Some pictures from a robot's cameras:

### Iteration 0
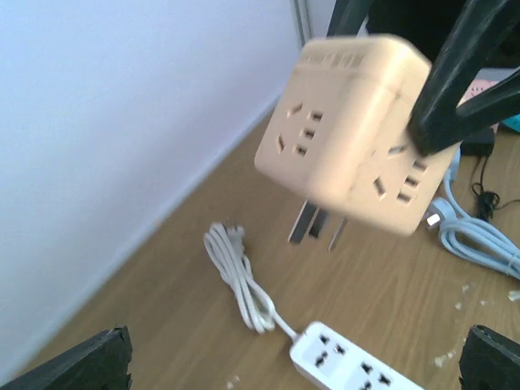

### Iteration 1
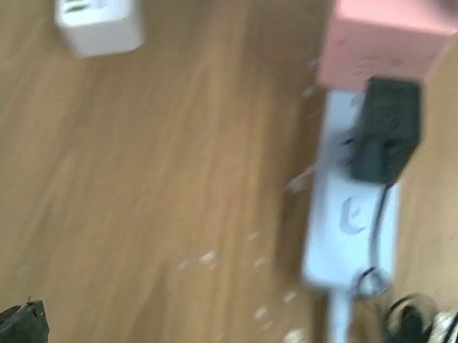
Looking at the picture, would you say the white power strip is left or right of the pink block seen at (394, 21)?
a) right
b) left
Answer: b
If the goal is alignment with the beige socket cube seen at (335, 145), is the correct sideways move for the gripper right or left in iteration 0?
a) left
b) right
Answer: b
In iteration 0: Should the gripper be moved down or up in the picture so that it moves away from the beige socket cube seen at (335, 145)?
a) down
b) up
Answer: a
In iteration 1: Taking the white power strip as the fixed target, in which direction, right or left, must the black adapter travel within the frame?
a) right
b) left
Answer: b
